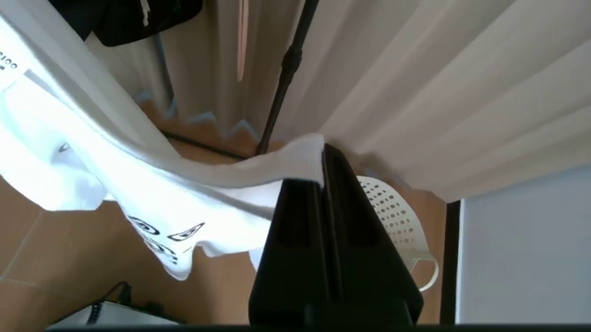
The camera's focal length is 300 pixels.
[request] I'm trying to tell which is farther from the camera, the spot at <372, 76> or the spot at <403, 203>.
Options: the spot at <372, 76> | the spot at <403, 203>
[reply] the spot at <403, 203>
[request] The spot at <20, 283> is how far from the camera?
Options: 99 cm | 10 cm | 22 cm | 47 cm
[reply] 99 cm
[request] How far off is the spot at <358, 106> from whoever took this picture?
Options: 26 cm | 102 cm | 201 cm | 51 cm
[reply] 102 cm
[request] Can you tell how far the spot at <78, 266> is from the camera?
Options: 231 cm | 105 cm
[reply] 105 cm
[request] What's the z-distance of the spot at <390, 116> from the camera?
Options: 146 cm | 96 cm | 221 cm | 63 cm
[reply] 96 cm
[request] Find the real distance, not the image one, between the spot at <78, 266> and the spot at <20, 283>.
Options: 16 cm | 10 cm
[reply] 16 cm
